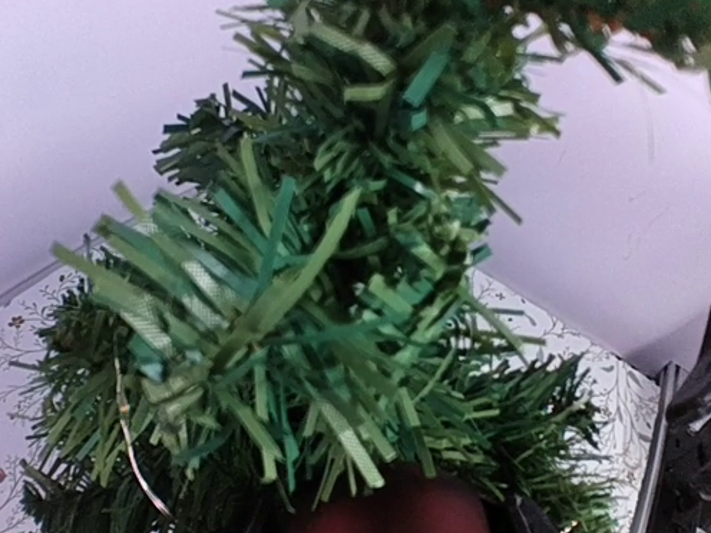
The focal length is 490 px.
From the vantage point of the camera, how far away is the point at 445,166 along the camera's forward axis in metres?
0.070

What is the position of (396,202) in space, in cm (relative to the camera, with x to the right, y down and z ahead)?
(0.6, -0.9, 7.0)

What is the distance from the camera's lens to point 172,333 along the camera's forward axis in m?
0.059

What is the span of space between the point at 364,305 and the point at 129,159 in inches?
23.68

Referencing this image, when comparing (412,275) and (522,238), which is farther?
(522,238)

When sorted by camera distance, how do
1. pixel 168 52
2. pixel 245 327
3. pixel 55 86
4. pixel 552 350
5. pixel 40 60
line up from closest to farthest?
pixel 245 327 → pixel 40 60 → pixel 55 86 → pixel 168 52 → pixel 552 350

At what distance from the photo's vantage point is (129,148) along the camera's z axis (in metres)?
0.565

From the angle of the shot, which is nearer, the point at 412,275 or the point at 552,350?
the point at 412,275

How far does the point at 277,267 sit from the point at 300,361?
13 millimetres

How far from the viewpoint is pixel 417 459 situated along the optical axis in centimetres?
8.4

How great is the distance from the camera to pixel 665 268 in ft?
1.892

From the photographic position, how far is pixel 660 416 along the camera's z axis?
1.797 ft

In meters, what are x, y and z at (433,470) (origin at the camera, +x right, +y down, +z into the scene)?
(0.013, 0.036, 0.080)

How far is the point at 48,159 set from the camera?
0.465 meters

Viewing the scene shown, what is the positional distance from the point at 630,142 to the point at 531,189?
0.512 ft

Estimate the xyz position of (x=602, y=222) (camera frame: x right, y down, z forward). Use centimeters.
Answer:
(33.3, -6.1, 60.1)

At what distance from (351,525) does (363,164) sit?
56 millimetres

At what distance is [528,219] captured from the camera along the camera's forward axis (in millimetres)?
663

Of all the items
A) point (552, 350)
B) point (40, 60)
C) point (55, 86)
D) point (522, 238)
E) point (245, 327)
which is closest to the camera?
point (245, 327)

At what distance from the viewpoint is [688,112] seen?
46.7cm

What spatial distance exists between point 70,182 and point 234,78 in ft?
0.905

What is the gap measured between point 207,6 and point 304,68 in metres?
0.576

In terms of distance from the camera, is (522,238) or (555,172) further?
(522,238)
